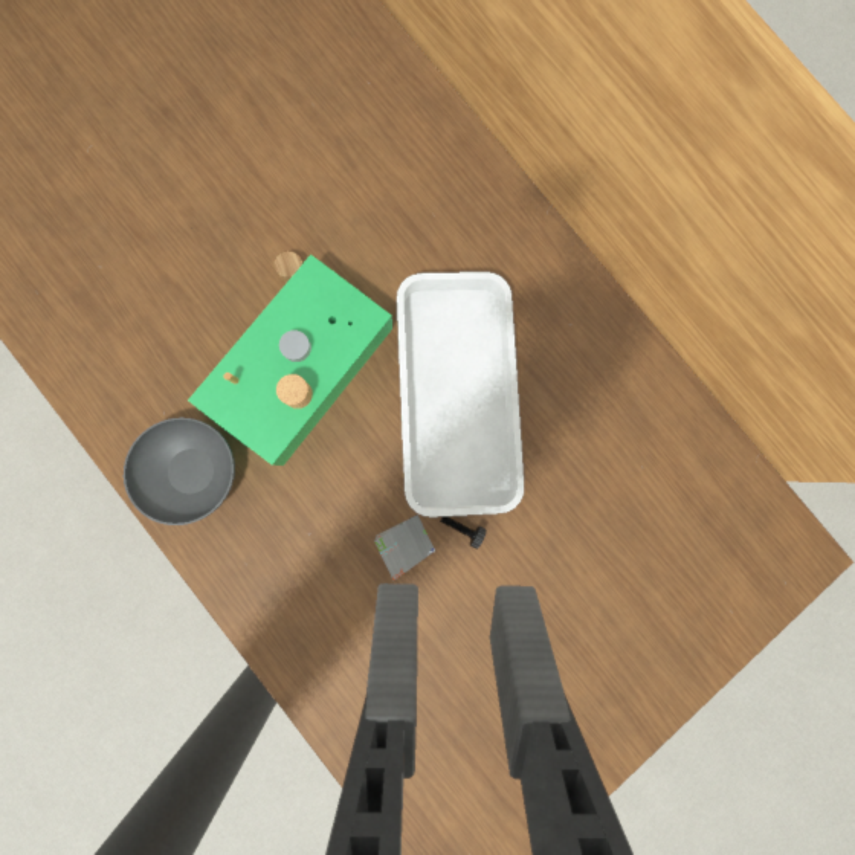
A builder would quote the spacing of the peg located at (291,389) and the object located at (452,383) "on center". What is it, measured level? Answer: 16.6 cm
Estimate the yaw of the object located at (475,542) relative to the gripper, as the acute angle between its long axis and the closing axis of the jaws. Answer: 27 degrees
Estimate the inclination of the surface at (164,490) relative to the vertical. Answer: 66 degrees
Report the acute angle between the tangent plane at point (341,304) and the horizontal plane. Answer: 0 degrees
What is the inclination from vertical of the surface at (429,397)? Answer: 90 degrees
